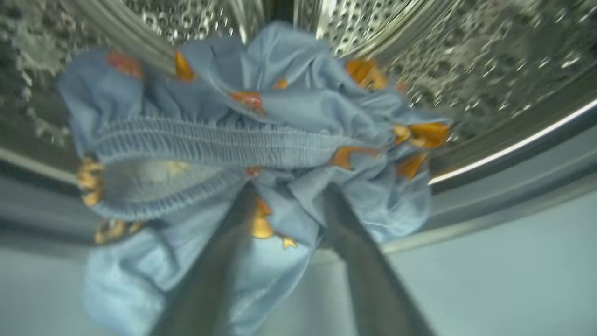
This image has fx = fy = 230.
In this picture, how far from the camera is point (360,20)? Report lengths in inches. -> I'd say 13.0 inches.
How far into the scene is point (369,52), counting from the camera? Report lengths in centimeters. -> 35.3 centimeters.
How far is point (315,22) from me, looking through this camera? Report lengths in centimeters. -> Point (315,22) sits about 33.0 centimeters away.
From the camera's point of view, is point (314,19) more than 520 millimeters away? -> No.
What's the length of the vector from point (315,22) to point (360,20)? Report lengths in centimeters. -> Best guess: 6.5 centimeters.
